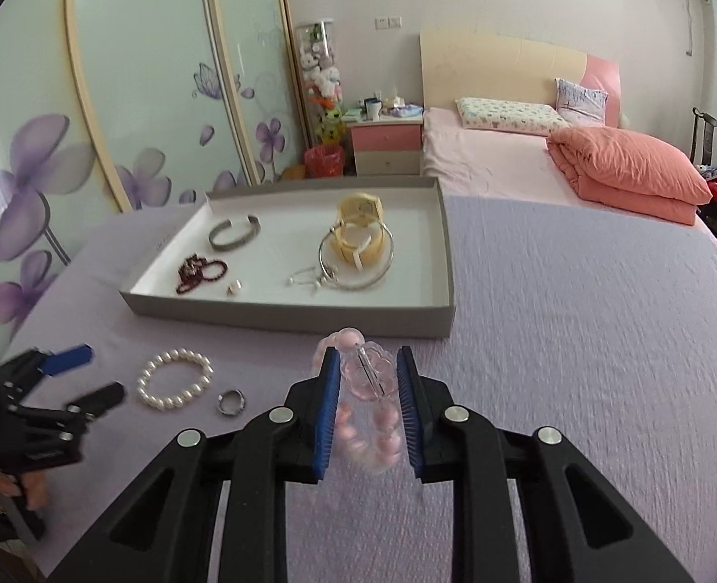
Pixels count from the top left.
| the spot at 518,108 distance from viewpoint (m) | 1.4 |
| camera depth of the spot at 475,323 (m) | 0.2 |
| the spot at 452,115 distance from viewpoint (m) | 1.6 |
| closer to camera (the spot at 367,96 vs the spot at 507,464) | spot at 507,464 |
